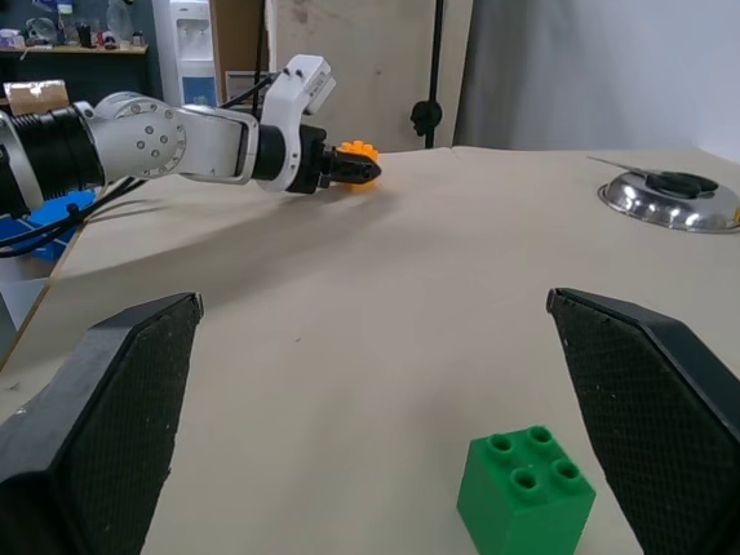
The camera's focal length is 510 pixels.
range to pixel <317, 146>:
45.5 centimetres.
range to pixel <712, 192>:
51.6 centimetres.
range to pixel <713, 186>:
51.6 centimetres.
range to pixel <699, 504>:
6.4 centimetres.
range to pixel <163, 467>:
8.1 centimetres.
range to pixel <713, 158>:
73.5 centimetres.
